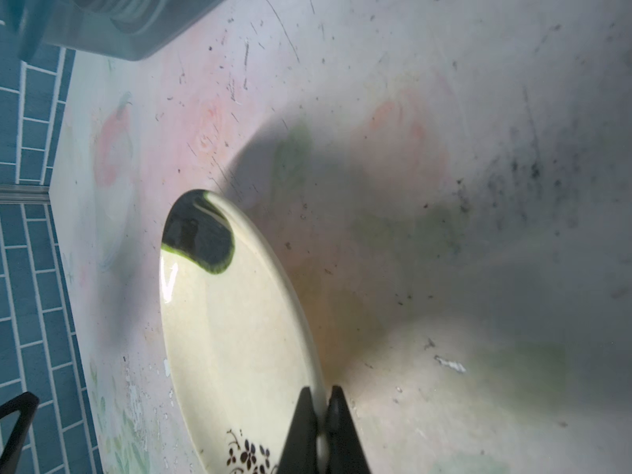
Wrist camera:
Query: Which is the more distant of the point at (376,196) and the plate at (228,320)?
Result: the plate at (228,320)
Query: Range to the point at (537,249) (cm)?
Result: 9.0 cm
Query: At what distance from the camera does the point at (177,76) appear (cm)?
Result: 22.9 cm
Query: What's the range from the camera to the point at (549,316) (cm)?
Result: 8.9 cm
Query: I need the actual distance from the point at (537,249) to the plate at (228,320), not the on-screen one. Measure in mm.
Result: 144 mm
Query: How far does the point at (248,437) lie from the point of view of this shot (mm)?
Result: 140 mm
